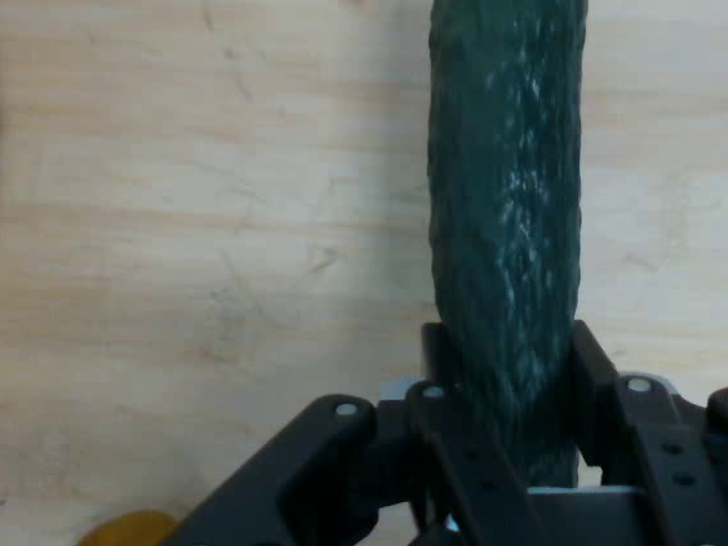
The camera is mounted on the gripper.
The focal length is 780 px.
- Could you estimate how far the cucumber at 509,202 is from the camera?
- 6.4 inches
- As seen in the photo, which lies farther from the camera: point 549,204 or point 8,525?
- point 8,525
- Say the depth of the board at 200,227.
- 9.5 inches
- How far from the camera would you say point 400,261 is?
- 9.2 inches
